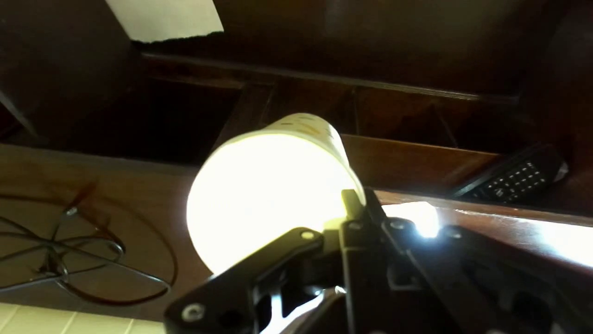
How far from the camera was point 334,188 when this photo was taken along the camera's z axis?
169 mm

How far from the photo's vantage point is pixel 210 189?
6.77 inches

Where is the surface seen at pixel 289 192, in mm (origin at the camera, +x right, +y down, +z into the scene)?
(-5, 12, 175)

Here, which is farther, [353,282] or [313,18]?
[313,18]

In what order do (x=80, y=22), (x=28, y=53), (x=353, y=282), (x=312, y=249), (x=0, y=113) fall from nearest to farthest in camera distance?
(x=353, y=282), (x=312, y=249), (x=28, y=53), (x=0, y=113), (x=80, y=22)

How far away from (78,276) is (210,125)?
279 mm

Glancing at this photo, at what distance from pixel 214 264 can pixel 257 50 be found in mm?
390

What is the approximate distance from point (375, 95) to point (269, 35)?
0.179m

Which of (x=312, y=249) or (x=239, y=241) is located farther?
(x=239, y=241)

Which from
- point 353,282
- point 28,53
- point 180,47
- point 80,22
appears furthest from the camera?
point 180,47

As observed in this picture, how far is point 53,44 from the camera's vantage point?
1.179ft

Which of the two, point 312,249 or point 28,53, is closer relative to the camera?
point 312,249

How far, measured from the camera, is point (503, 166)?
1.341 feet

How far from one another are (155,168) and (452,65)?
419mm

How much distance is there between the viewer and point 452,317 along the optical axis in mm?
77

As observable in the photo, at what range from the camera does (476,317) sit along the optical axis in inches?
2.94

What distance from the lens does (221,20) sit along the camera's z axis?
1.553ft

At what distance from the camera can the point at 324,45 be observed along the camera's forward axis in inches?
19.09

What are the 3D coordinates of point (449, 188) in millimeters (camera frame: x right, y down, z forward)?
(196, 25, 441)

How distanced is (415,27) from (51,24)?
43.3 centimetres

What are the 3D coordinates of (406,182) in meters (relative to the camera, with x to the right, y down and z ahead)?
(0.141, 0.017, 0.442)

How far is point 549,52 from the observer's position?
454 mm

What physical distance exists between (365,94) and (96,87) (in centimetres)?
36.4
